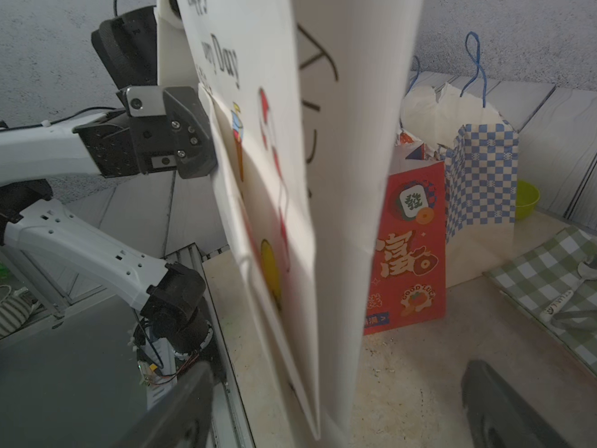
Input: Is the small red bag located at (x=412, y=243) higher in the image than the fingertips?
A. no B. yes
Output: B
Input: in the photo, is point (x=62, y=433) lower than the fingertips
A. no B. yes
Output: B
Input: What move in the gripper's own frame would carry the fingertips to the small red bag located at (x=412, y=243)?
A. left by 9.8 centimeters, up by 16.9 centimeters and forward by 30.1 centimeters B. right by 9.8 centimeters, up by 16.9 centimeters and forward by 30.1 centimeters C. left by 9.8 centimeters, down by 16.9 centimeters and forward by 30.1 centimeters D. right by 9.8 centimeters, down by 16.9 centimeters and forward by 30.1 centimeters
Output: D
